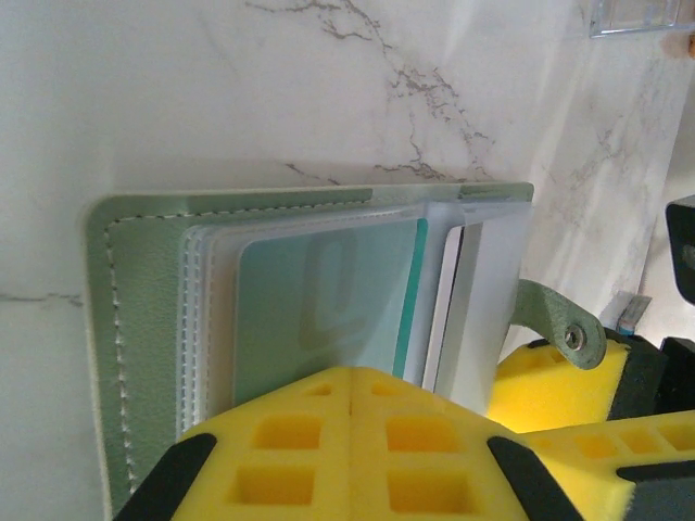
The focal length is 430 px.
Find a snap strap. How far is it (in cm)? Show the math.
Pixel: (547, 320)
Endpoints: (547, 340), (572, 302)
Size in pixels = sqrt((572 - 547)**2 + (340 - 302)**2) = 45 px
Actual size ~ 1.8 cm
Depth = focal length * actual size / size in pixels = 430 * 1.8 / 45 = 17.2 cm
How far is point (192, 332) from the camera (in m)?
0.071
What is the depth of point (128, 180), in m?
0.064
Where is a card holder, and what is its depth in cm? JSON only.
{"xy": [141, 326], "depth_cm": 6.8}
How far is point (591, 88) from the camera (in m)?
0.216
